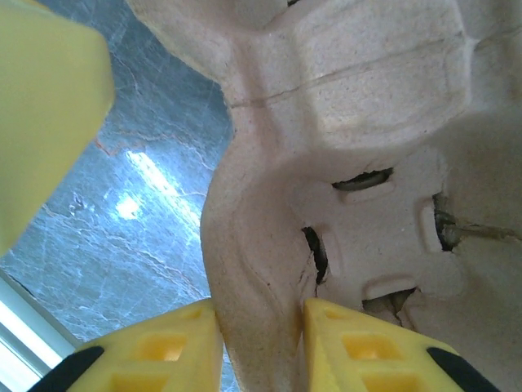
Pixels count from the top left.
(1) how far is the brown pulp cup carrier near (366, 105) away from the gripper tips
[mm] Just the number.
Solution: 63
